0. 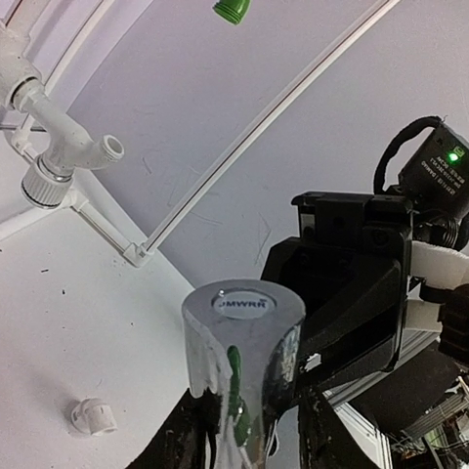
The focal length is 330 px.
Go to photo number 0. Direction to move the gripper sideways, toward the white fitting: left.
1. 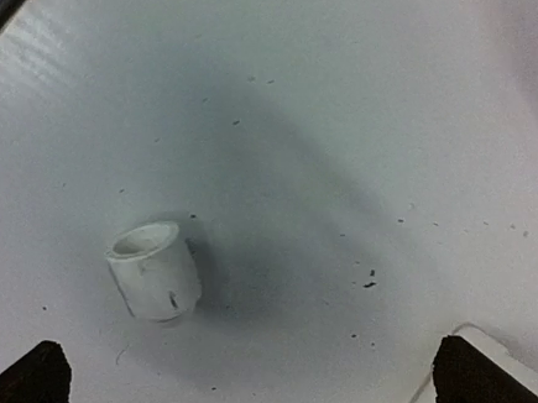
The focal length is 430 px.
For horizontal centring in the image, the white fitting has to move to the right.
